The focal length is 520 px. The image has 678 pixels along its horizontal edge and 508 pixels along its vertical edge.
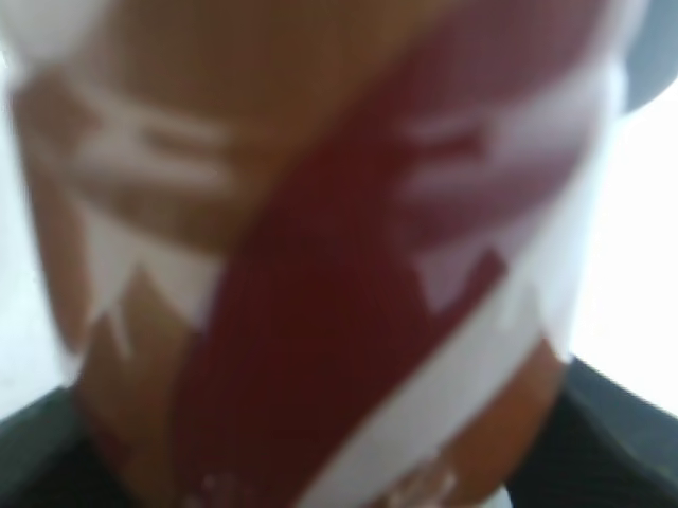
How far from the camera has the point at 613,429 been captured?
71 millimetres

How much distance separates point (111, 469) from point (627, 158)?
0.170 m

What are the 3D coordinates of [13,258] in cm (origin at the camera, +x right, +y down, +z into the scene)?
(-8.8, 0.6, 14.1)

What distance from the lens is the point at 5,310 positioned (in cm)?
13.2

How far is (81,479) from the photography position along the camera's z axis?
7.1 cm

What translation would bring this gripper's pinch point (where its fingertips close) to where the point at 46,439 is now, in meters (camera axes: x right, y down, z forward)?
(-0.038, 0.002, -0.051)

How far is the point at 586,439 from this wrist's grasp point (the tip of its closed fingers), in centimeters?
6.0

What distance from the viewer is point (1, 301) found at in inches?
5.24

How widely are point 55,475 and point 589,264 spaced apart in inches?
5.30

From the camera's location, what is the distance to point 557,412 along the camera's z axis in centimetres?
8.1

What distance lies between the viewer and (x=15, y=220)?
148mm

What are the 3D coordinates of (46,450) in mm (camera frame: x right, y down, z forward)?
(-38, 28, 67)

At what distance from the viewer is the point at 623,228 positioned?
0.155 metres

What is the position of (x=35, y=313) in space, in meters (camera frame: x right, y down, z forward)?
(-0.077, 0.020, 0.131)

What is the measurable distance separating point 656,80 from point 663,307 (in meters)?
0.077

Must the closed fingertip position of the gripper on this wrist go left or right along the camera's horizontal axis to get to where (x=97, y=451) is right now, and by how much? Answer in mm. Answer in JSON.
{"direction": "left", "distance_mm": 34}

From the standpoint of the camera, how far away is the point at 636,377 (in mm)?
127

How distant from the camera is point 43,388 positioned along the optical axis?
120mm

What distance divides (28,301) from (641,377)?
154 millimetres
